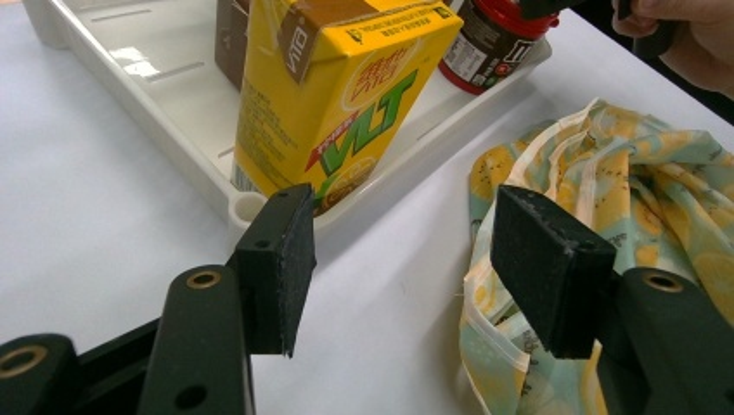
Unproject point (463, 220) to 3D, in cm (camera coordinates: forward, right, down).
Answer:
(23.2, 6.1, 0.9)

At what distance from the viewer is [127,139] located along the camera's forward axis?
0.611 ft

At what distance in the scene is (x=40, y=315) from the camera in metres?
0.138

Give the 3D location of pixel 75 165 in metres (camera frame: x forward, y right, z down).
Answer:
(0.171, -0.134, -0.019)

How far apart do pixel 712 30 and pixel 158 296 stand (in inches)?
14.17

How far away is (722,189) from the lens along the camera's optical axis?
28.5 centimetres

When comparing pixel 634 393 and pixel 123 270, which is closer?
pixel 634 393

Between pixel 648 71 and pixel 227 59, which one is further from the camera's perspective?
pixel 648 71

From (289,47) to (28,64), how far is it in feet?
0.560

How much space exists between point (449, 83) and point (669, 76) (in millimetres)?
431

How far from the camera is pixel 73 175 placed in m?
0.169

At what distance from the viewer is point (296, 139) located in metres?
0.130

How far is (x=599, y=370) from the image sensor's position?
0.231 ft

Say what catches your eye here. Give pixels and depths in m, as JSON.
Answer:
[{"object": "yellow vlt lemon tea carton", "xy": [338, 95], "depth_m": 0.114}]

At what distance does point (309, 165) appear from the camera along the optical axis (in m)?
0.138

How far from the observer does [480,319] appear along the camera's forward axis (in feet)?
0.482

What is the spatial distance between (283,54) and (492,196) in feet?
0.496

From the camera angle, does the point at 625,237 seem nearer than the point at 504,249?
No
